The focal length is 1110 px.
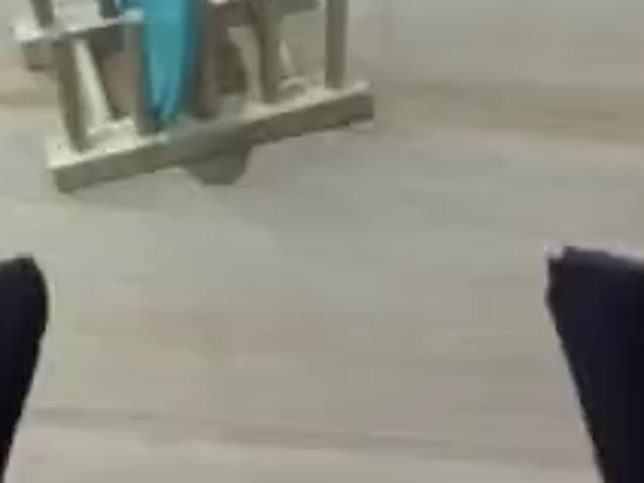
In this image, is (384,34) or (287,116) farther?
(384,34)

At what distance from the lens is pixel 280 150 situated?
17.03 inches

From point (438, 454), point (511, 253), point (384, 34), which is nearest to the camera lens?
point (438, 454)

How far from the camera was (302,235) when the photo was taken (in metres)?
0.410

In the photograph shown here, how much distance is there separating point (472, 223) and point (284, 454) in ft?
0.379

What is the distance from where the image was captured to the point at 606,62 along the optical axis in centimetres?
46.6

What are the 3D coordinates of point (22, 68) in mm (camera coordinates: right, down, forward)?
(-124, -72, 453)

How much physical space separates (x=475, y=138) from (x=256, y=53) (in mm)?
98

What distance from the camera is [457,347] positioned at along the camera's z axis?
0.385 m

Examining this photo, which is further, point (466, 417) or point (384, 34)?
point (384, 34)

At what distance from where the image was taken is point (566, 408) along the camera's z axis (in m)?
0.373

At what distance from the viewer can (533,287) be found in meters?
0.400

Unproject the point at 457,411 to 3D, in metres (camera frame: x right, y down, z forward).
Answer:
(0.044, 0.056, 0.370)

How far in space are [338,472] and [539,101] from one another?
181mm

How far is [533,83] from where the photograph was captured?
0.457 m

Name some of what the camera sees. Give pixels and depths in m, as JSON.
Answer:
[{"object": "rack", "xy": [186, 89], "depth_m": 0.382}]

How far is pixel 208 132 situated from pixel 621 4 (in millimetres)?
196

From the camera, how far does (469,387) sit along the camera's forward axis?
1.233 ft
